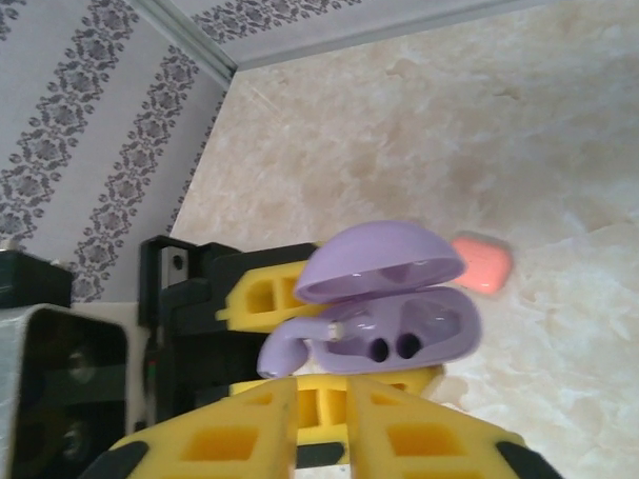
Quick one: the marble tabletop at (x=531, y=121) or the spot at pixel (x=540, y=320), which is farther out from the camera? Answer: the marble tabletop at (x=531, y=121)
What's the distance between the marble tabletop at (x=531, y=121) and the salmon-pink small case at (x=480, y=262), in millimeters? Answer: 160 mm
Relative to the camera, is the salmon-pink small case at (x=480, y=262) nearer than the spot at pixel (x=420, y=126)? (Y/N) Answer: Y
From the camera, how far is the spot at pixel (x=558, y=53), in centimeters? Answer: 42.1 cm
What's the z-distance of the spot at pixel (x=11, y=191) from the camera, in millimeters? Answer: 586 mm
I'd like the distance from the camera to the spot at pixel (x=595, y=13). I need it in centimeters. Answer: 41.5 cm
